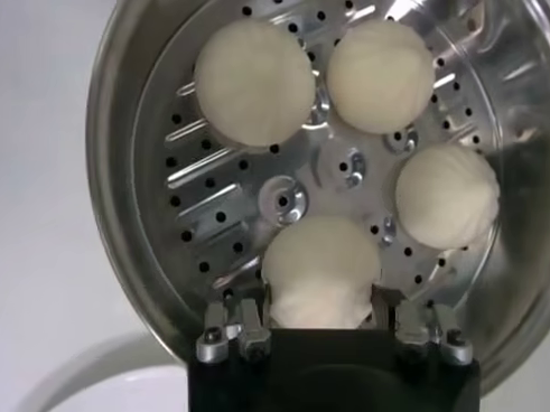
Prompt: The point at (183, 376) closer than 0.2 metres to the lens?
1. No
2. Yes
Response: 1. No

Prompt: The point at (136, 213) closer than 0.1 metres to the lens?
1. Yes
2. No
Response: 2. No

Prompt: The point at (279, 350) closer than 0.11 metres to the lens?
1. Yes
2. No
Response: 2. No

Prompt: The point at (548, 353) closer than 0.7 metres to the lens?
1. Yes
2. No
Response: 1. Yes

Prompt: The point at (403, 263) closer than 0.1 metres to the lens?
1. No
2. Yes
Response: 1. No

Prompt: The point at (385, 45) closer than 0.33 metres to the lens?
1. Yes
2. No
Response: 1. Yes

